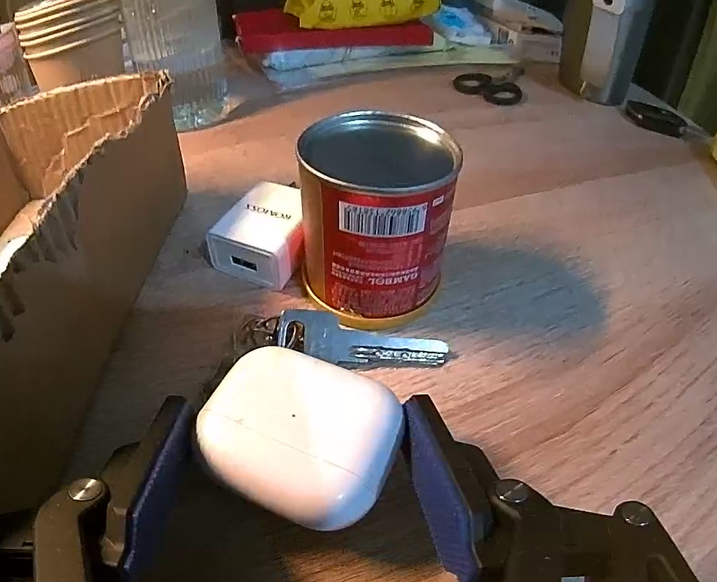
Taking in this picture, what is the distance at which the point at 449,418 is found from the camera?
142 millimetres

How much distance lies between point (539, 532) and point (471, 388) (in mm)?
85

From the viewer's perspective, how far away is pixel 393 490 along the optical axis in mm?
124

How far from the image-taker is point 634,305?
18.0 cm

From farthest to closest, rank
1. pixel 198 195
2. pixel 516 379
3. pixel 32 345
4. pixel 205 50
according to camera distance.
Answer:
1. pixel 205 50
2. pixel 198 195
3. pixel 516 379
4. pixel 32 345

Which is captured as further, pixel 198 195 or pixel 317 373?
pixel 198 195

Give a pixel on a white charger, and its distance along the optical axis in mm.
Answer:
(256, 239), 167 mm

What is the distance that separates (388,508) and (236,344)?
79mm

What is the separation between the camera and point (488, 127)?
29.1 cm

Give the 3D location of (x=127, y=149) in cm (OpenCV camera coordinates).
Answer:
(-8.0, -5.1, 13.7)

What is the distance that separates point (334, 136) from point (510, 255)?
0.331 ft

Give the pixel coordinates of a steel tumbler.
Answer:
[605,23]

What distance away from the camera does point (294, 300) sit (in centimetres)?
17.4

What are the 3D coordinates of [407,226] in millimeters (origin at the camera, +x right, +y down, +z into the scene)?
(15, -19, 134)

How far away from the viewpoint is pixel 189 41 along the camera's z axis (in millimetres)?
235

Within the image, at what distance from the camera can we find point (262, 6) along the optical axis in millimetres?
443

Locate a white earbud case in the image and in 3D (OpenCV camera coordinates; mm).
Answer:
[304,435], at (-12, 33, 99)

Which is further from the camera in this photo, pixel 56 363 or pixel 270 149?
pixel 270 149

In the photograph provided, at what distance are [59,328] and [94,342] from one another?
0.98 inches

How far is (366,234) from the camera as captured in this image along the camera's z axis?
136 millimetres

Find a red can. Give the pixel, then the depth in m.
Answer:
[379, 224], 0.133 m
